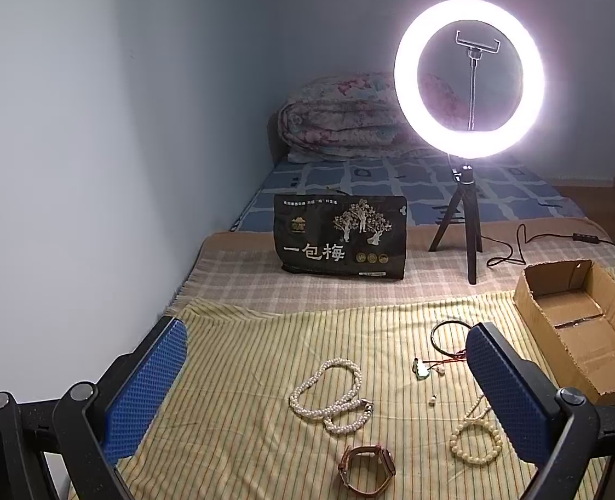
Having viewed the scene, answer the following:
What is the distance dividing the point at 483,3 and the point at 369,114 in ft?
2.842

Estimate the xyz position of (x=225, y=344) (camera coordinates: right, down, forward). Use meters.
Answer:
(-0.124, 0.143, 0.487)

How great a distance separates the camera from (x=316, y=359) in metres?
0.452

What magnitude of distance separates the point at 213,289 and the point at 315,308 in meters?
0.202

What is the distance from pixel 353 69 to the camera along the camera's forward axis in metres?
1.532

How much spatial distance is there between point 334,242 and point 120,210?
36.3 centimetres

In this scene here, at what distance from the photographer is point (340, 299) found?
55.8cm

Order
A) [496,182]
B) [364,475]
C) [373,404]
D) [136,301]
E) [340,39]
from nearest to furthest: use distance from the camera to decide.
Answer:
[364,475] → [373,404] → [136,301] → [496,182] → [340,39]

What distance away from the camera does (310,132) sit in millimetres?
1235

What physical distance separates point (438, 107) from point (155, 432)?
61.6 centimetres

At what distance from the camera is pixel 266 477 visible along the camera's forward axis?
0.997 ft

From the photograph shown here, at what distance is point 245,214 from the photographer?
0.955 meters

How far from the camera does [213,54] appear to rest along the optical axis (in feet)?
2.414

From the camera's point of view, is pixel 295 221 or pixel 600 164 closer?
pixel 295 221

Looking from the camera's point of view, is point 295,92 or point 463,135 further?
point 295,92

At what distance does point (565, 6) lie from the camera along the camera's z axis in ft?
3.604

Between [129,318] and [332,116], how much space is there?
3.360ft

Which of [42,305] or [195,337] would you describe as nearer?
[42,305]

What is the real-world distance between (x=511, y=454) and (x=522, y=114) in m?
0.500

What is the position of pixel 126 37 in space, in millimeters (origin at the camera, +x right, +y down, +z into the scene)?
(-303, -337, 411)

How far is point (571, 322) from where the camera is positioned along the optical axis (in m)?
0.398

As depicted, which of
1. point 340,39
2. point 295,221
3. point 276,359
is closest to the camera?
point 276,359

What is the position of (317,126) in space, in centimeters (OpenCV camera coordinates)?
(3.7, -46.8, 122.5)
